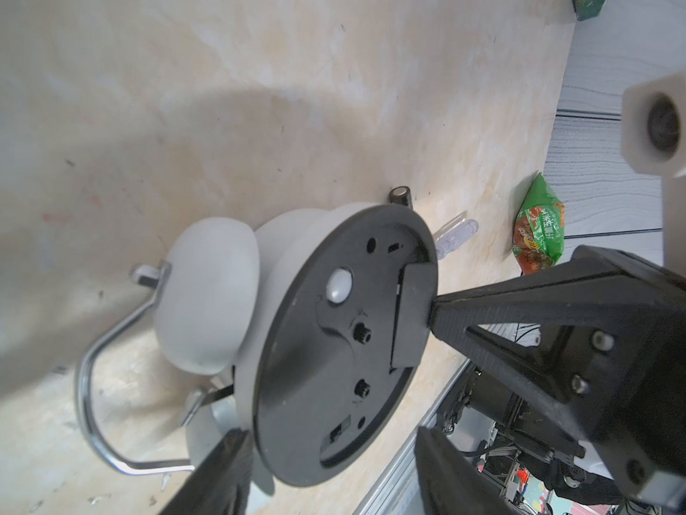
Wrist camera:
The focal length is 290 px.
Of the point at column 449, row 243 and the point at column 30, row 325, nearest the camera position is the point at column 30, row 325.
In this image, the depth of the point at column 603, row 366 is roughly 114 mm.
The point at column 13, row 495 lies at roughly 82 mm from the camera.
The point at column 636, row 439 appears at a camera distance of 110 mm.
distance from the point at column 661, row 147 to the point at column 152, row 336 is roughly 195 mm
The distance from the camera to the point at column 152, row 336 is 104 mm.
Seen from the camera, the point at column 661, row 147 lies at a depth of 110 mm.
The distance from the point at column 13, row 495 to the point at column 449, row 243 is 292 mm.
